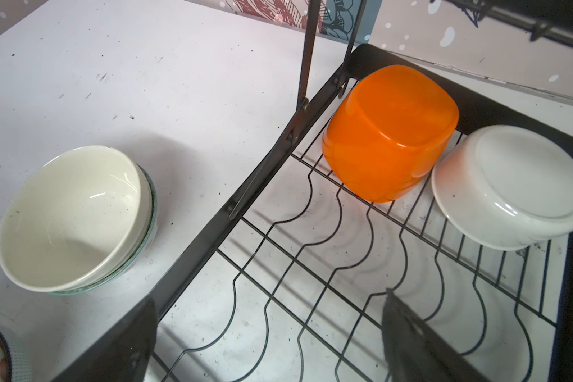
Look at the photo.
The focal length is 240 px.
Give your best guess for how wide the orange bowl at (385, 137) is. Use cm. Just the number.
9.7
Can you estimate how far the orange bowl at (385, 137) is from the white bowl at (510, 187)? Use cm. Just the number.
11.6
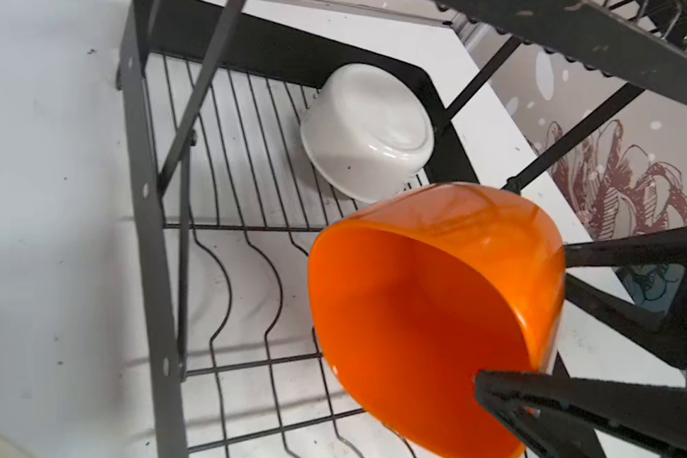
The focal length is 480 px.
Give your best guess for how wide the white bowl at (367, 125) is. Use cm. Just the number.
9.5
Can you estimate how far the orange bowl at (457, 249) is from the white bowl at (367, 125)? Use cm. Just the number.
21.5
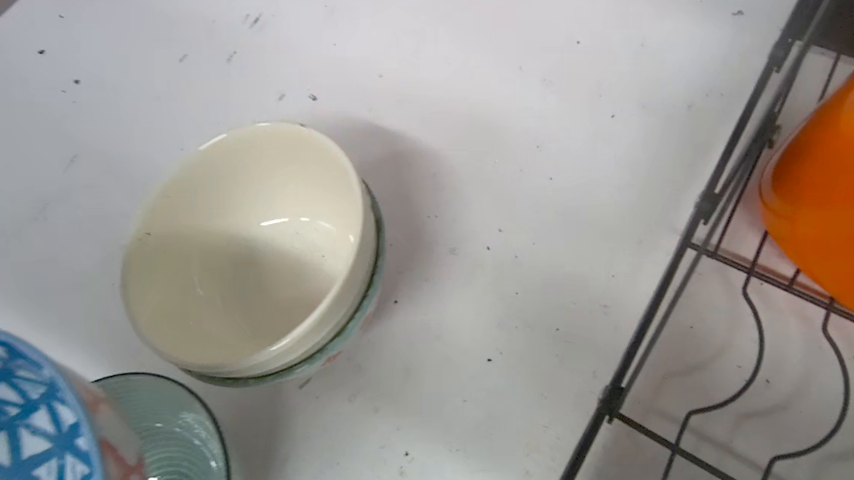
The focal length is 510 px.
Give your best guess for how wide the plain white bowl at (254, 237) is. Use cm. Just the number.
11.4
